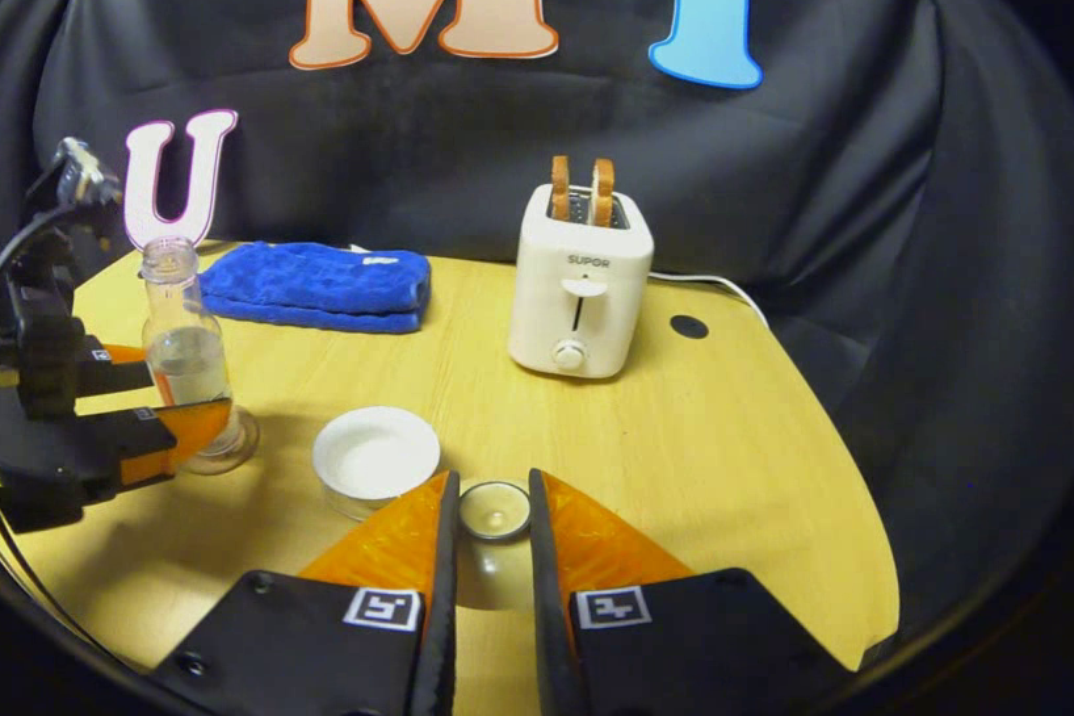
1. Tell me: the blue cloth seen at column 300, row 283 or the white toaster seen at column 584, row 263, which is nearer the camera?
white toaster
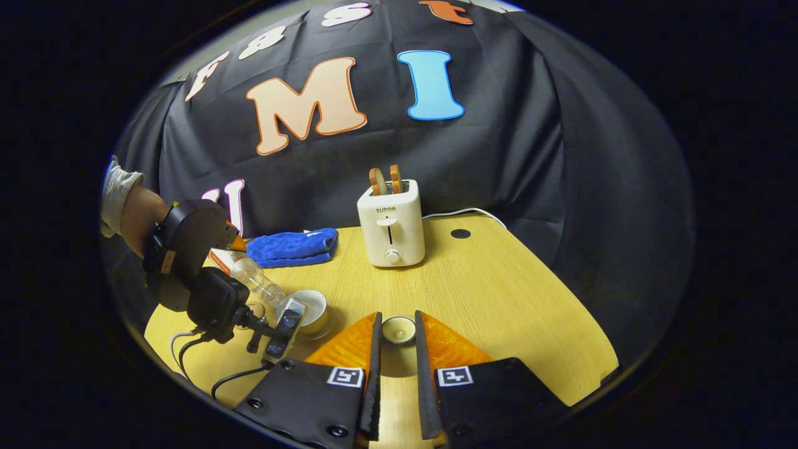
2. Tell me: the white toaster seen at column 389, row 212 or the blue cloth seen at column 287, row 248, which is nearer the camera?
white toaster
